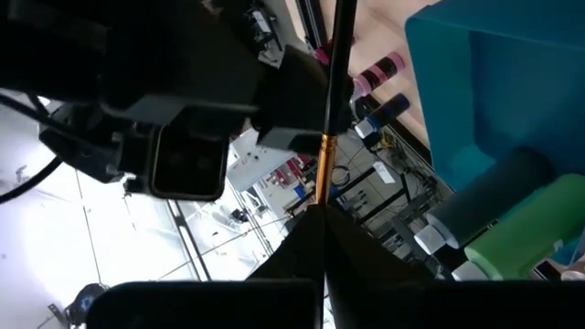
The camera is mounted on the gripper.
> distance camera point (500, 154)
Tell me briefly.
Along the camera's viewing axis, point (500, 154) is 15.3 in out.
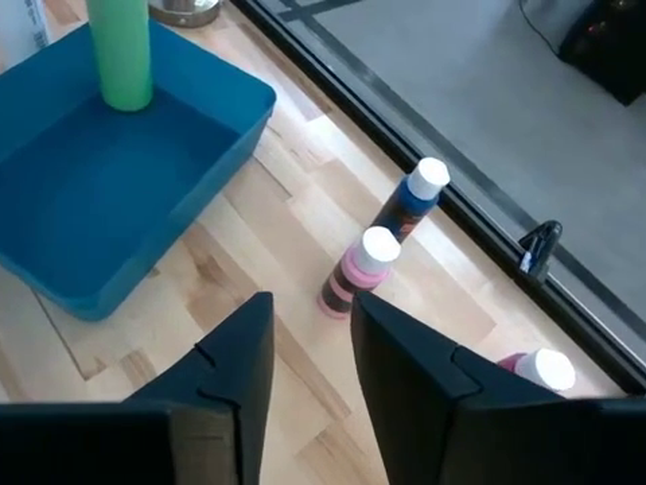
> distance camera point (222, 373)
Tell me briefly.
Along the camera's viewing axis, point (222, 373) is 2.5 in out.
